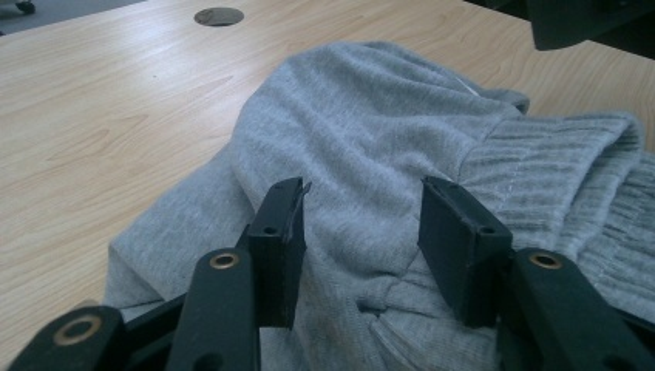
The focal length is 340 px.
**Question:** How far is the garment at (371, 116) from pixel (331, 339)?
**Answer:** 118 millimeters

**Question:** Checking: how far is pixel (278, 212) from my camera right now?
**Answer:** 81 millimeters

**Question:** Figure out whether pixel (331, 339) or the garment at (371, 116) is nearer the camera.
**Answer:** pixel (331, 339)

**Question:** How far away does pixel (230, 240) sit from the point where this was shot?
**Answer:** 110 millimeters

